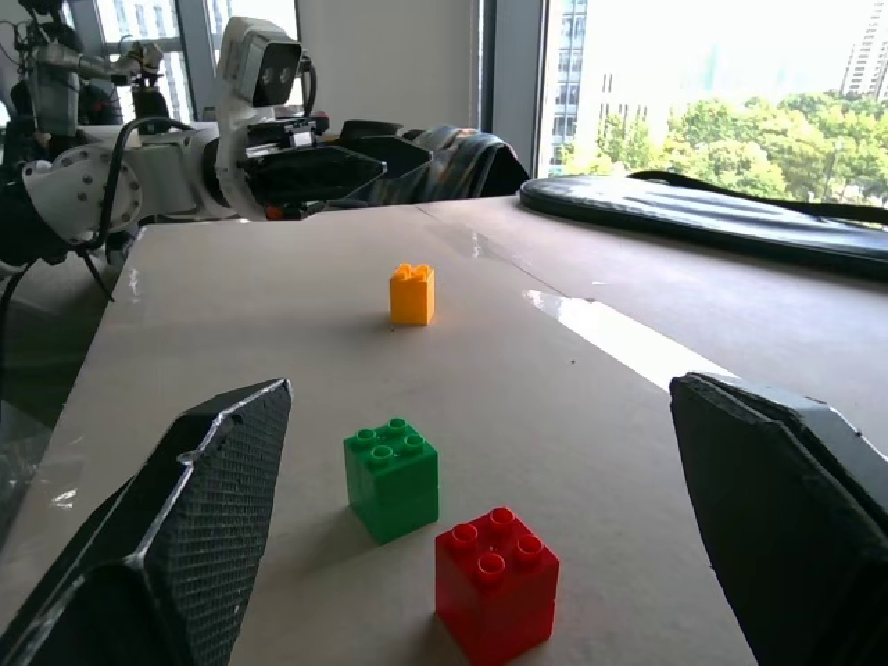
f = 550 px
Query: Considering the gripper fingers open to 2 centimetres, is the yellow studded cube at 411,285 narrow enough to fit between them?
[A] No
[B] Yes
Result: A
Query: If the green studded plastic cube at 390,458 had to go to where the yellow studded cube at 411,285 is, what would the move be in the camera's left/right, up/down and forward/back directions?
[A] right by 0.0 centimetres; up by 8.6 centimetres; forward by 19.4 centimetres
[B] right by 0.0 centimetres; down by 8.6 centimetres; forward by 19.4 centimetres
Result: A
Query: The green studded plastic cube at 390,458 needs to end up where the red cube at 494,569 is; how far left/right, up/down and forward/back should it go by the camera's axes?
[A] right by 3.7 centimetres; down by 2.5 centimetres; back by 4.7 centimetres
[B] left by 3.7 centimetres; down by 2.5 centimetres; back by 4.7 centimetres
[C] left by 3.7 centimetres; up by 2.5 centimetres; back by 4.7 centimetres
[D] right by 3.7 centimetres; up by 2.5 centimetres; back by 4.7 centimetres
Result: A
